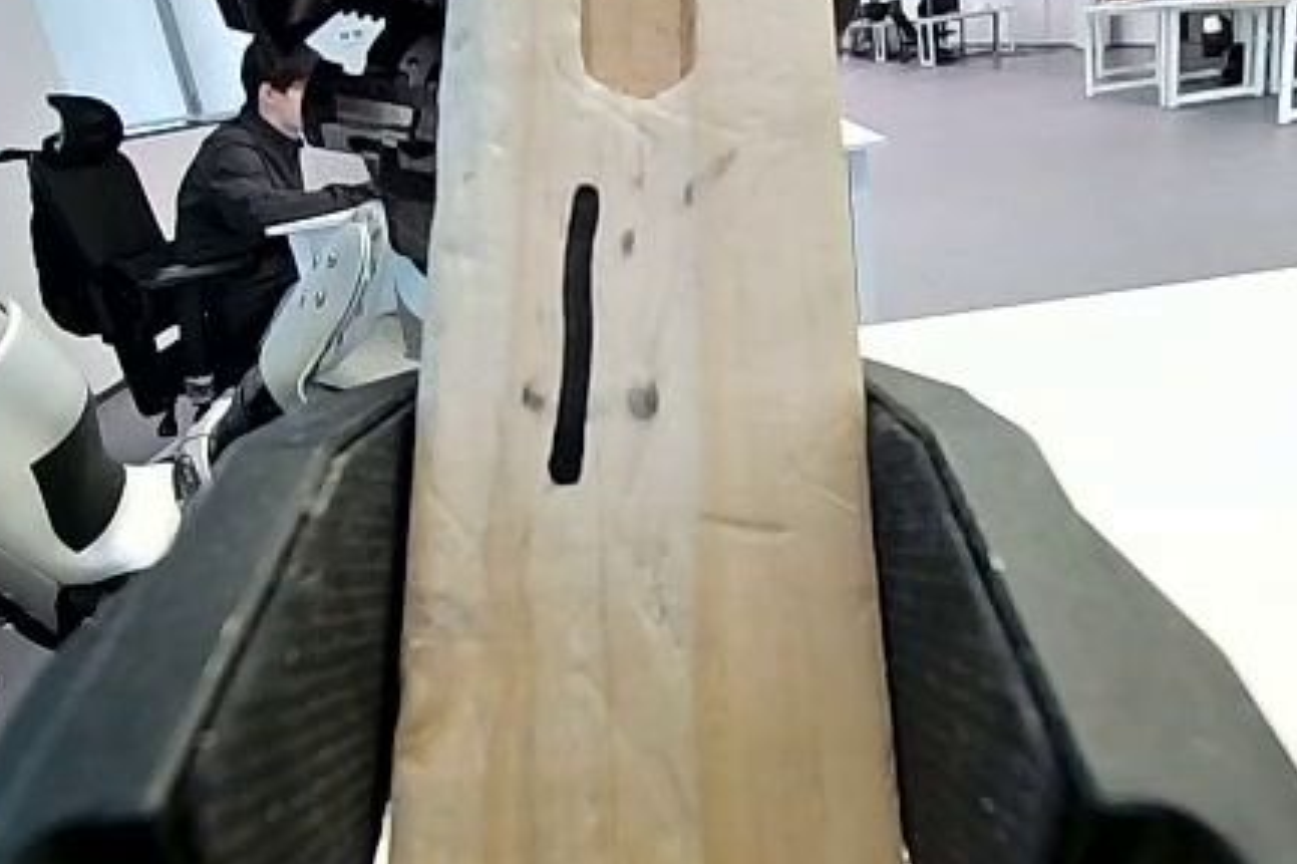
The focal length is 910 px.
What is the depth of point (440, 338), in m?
0.080
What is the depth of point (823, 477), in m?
0.078
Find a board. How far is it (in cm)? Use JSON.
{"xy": [648, 802], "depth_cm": 7.3}
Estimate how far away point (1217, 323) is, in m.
0.689
